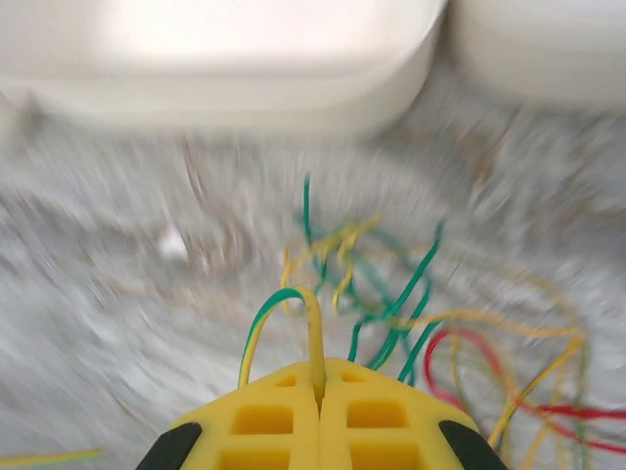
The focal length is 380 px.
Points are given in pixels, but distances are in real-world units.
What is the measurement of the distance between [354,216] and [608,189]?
13.3 centimetres

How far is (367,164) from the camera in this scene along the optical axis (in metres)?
0.229

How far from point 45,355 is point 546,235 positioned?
0.334 meters

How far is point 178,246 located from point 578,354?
239mm

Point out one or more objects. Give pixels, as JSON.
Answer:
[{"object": "yellow-green strand", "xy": [311, 323]}]

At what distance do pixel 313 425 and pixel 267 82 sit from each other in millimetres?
228

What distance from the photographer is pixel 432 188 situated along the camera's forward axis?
0.218 meters

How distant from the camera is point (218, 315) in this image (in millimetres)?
241

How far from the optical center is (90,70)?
27.2 centimetres

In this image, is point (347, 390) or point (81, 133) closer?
point (347, 390)

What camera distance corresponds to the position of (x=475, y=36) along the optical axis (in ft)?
0.570

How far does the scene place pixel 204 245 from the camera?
0.249 metres

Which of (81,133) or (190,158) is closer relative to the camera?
(190,158)

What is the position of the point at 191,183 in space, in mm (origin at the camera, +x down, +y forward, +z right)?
(-35, 257, -83)

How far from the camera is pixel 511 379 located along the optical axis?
7.75 inches

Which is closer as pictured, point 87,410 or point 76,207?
point 87,410

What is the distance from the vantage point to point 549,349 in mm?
194

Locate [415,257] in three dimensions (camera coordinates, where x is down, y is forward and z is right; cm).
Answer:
(1.2, 21.6, 5.7)
